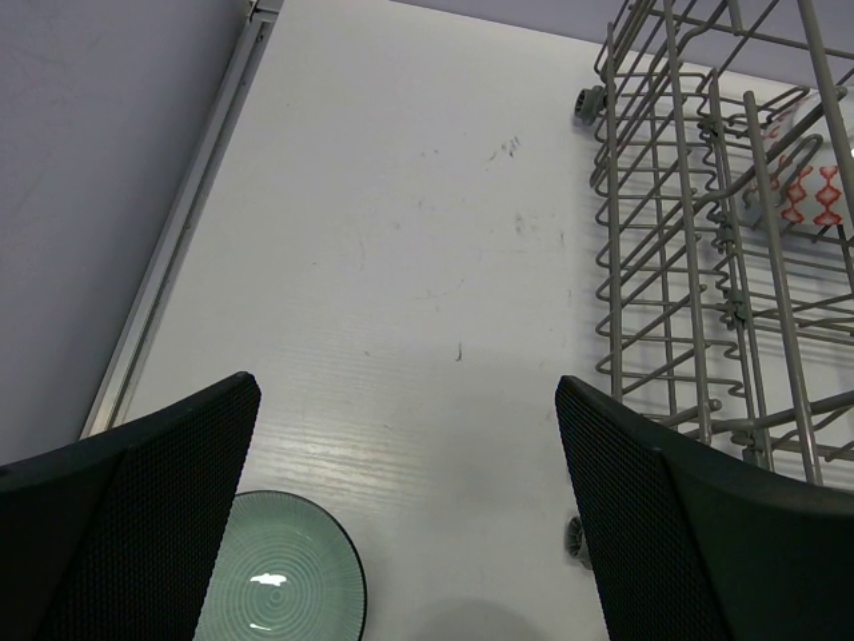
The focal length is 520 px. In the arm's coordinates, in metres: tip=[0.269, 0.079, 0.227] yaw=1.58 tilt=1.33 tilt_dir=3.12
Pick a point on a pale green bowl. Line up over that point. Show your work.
Pale green bowl: at (288, 574)
Going straight down, the gripper lands at: (376, 493)
Gap right in the picture ≈ -0.050 m
Gap up in the picture ≈ -0.051 m
Picture right, in the arm's axes = (cos(yaw), sin(yaw)) = (cos(1.58), sin(1.58)) = (-0.009, 1.000)
Picture up, in the arm's axes = (-sin(yaw), cos(yaw)) = (-1.000, -0.009)
Move = gap right · picture right + gap up · picture up = -0.050 · (-0.009, 1.000) + (-0.051) · (-1.000, -0.009) = (0.051, -0.050) m
Target = tip + move = (0.269, 0.079) + (0.051, -0.050) = (0.320, 0.029) m
Distance to move = √(0.051² + (-0.050)²) = 0.071 m
Lined up before moving (within 0.02 m)? 0.071 ≥ 0.02, so no
